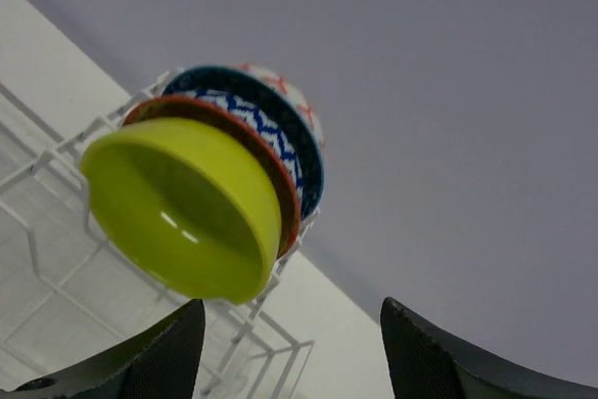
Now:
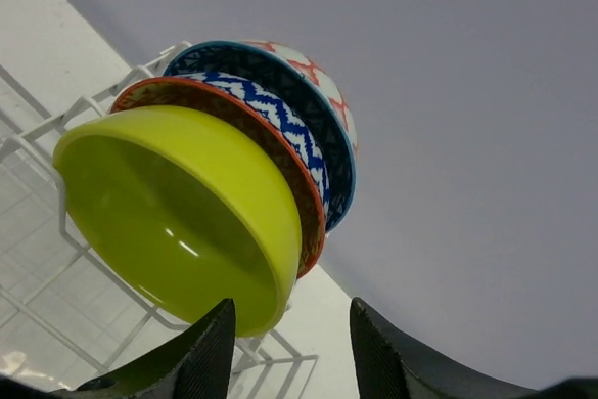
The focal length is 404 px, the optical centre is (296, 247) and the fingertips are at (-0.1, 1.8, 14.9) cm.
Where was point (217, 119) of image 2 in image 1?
[207, 125]
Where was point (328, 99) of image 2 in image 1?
[295, 106]
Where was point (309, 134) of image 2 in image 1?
[282, 134]
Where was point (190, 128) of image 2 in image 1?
[187, 131]
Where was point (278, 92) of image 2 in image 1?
[256, 102]
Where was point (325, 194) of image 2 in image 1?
[298, 181]
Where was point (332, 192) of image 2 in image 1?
[308, 184]
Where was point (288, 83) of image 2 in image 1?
[265, 96]
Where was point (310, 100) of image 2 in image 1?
[285, 110]
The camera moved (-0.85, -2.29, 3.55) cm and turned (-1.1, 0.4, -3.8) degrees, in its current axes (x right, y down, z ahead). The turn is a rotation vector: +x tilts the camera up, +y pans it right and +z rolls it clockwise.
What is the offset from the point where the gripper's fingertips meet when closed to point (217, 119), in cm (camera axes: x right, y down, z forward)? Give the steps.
Match in image 1: (207, 125)
Lens distortion: small
Without the rotation = (207, 125) rotated by (1.1, -0.4, 3.8) degrees = (212, 111)
Shift in y = 111 − 119 = -8 px, too small to triangulate
Depth ≈ 15.2 cm
Right of the camera = (x − centre x) × depth / focal length = (217 − 296) × 15.2 / 404 = -3.0 cm
Down from the camera = (y − centre y) × depth / focal length = (119 − 247) × 15.2 / 404 = -4.8 cm
From the fingertips = (right, down, depth) − fingertips = (-3.0, -4.8, 15.2) − (-0.1, 1.8, 14.9) = (-2.9, -6.6, 0.3) cm
Between the fingers? no
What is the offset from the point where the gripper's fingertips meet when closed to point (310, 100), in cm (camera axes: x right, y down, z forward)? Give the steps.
Match in image 1: (285, 110)
Lens distortion: small
Without the rotation = (285, 110) rotated by (1.1, -0.4, 3.8) degrees = (292, 101)
Shift in x = 292 − 310 = -18 px
Pixels from centre = 292 − 296 = -4 px
Depth = (focal length × move right − pixels from centre × move ahead) / shift = (404 × (-0.85) − (-4) × 3.55) / (-18) = (-343.4 − (-14.2)) / (-18) = -329.2 / (-18) = 18.3 cm
Right of the camera = (x − centre x) × depth / focal length = (310 − 296) × 18.3 / 404 = 0.6 cm
Down from the camera = (y − centre y) × depth / focal length = (100 − 247) × 18.3 / 404 = -6.7 cm
From the fingertips = (right, down, depth) − fingertips = (0.6, -6.7, 18.3) − (-0.1, 1.8, 14.9) = (0.7, -8.5, 3.4) cm
Between the fingers? no
